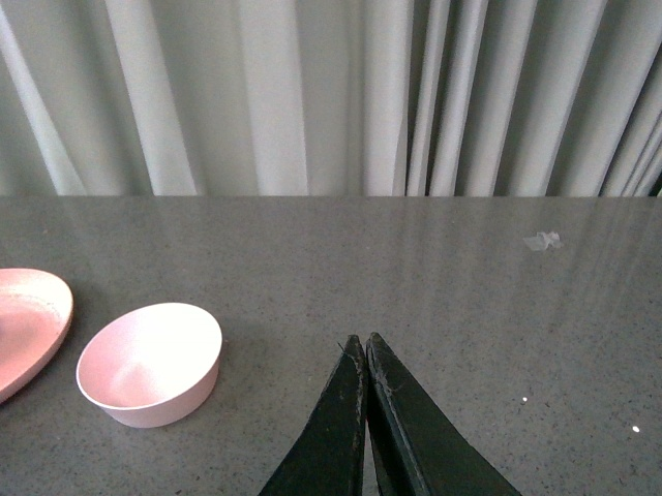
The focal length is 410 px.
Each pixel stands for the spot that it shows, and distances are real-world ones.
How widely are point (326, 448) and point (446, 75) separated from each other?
2.106 ft

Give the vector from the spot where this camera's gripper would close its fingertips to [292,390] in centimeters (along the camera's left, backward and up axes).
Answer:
(4.4, -27.5, -10.3)

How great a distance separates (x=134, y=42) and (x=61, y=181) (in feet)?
0.975

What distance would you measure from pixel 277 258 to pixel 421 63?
354 millimetres

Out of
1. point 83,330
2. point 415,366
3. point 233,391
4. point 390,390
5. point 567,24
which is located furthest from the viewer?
point 567,24

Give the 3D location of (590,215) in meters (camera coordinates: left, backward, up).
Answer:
(-0.419, -0.662, 0.061)

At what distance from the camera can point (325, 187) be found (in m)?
0.719

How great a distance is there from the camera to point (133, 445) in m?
0.330

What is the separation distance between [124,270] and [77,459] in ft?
0.878

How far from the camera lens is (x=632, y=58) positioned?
1.869ft

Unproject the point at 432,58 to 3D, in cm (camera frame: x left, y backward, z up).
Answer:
(-14.3, -57.7, 27.5)

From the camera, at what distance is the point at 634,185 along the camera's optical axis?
2.267 feet

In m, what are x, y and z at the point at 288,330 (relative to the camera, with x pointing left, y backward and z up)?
(0.046, -0.442, -0.083)

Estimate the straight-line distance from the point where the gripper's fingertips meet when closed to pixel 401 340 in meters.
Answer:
0.341

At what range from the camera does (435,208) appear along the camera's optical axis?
0.688 metres

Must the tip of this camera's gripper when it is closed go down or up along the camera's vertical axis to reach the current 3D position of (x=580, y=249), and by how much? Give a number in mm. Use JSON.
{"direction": "up", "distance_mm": 27}

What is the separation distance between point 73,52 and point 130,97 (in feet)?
0.318

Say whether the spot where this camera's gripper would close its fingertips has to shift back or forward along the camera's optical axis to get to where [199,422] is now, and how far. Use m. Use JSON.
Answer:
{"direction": "forward", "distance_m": 0.248}

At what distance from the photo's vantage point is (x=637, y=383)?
1.248 feet

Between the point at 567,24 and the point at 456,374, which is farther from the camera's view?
the point at 567,24

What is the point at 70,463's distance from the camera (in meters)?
0.317

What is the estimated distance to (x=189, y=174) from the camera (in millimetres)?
702

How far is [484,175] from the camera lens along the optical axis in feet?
2.280

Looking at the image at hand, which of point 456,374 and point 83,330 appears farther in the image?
point 83,330

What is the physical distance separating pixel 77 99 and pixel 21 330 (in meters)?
0.382

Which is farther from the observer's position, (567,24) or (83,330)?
(567,24)

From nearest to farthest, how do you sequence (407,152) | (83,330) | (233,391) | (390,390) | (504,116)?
(390,390), (233,391), (83,330), (504,116), (407,152)
